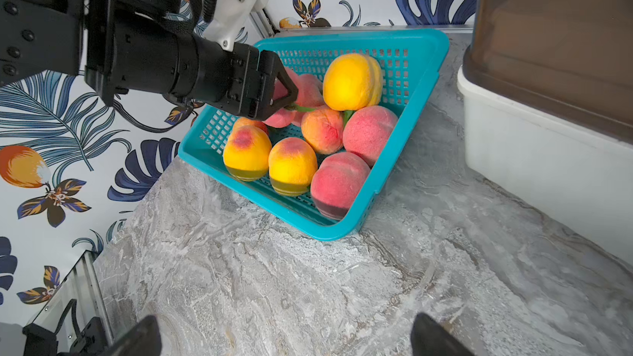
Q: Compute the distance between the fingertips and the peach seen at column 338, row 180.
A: 0.215 m
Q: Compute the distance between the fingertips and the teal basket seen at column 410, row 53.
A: 0.338 m
